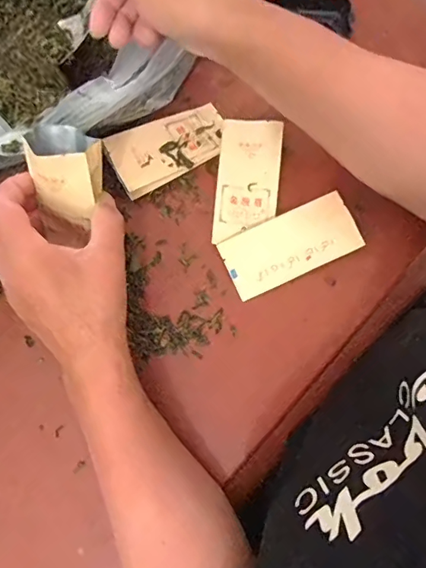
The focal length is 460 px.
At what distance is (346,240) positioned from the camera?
377 mm

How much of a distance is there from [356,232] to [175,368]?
184 mm

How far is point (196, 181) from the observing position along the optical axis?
406mm

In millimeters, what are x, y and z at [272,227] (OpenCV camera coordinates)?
(50, -47, 384)

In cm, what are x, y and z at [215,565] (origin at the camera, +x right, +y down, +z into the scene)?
(0.1, 18.3, 29.9)

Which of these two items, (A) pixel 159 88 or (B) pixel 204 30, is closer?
(B) pixel 204 30

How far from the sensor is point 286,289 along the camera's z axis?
382 millimetres

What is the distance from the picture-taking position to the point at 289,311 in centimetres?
38.1

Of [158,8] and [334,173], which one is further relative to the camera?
[334,173]

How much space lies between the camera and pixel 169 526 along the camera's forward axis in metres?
0.29

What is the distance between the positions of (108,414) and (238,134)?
0.825ft

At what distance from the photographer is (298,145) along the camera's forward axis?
1.282 feet

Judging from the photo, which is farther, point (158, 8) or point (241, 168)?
point (241, 168)

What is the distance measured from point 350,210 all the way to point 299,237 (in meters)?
0.05

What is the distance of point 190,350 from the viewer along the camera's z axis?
377 millimetres

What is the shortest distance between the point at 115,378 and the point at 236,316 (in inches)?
4.69

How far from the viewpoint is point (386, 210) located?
37.5cm

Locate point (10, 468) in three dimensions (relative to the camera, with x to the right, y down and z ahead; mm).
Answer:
(-158, 144, 363)

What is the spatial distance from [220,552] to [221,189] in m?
0.27

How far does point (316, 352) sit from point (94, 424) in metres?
0.18

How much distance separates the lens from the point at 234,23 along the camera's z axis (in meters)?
0.30
